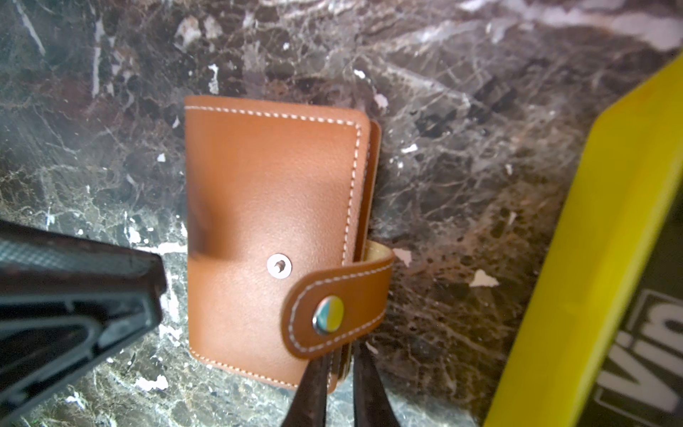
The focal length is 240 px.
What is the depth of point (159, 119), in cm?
12.6
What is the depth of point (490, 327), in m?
0.085
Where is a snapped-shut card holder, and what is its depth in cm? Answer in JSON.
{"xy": [288, 274], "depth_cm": 8.6}
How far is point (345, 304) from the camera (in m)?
0.068
